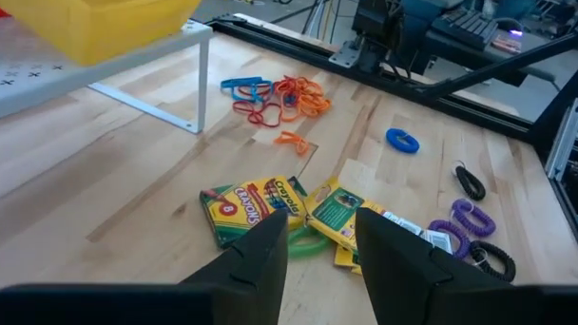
Query: Depth to the point at <447, 308>, please.
Result: 2.1 inches
Query: I need the actual distance from the point at <297, 66> to the point at <447, 308>, not the on-screen one.
Result: 25.5 inches
Query: How much is the distance from the point at <499, 55> to the point at <422, 194>?
Result: 26.4 inches
Query: Which is further off, the point at <422, 194> or the point at <235, 193>?
Result: The point at <422, 194>
Query: What's the depth of the point at <499, 55> in this frame?
Result: 32.4 inches
